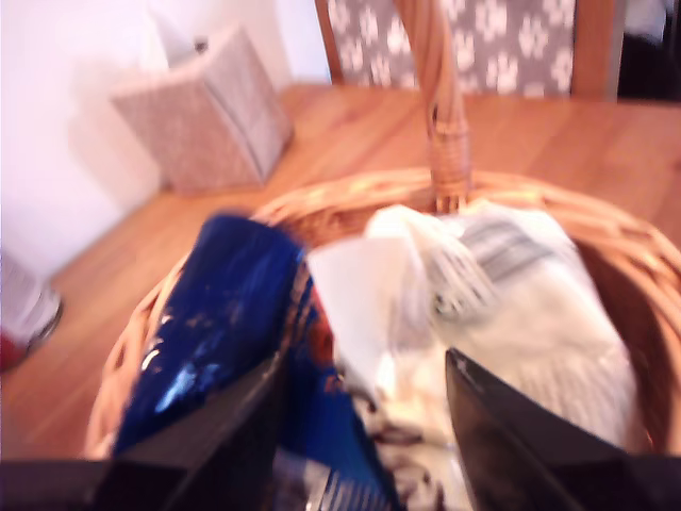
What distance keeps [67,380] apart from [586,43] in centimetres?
48.2

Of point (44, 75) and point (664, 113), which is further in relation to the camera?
point (44, 75)

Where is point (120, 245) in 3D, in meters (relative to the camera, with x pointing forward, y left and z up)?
(0.492, 0.231, 0.016)

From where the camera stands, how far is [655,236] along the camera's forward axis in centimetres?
14.4

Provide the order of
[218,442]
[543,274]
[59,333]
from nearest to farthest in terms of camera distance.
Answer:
1. [218,442]
2. [543,274]
3. [59,333]

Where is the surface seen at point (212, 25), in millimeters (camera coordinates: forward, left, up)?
(536, 150, 262)

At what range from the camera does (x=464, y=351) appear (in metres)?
0.129

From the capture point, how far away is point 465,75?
46.7cm

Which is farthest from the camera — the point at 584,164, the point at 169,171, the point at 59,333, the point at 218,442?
the point at 169,171

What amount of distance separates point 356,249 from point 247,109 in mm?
380

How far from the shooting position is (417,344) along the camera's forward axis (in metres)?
0.124

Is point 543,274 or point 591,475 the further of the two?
point 543,274

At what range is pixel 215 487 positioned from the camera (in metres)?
0.085

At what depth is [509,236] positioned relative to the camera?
131 mm

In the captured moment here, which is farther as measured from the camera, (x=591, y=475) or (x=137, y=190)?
(x=137, y=190)

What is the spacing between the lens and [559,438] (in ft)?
0.274

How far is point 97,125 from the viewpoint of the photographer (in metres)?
0.491

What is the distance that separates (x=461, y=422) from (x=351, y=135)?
1.348 feet

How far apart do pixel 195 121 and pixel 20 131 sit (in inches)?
6.48

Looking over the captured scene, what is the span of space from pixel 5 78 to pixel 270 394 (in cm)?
46.4

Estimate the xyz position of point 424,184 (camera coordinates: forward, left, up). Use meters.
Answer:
(0.201, -0.032, 0.032)

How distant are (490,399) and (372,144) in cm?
39.1

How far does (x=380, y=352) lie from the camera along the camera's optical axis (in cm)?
11.9
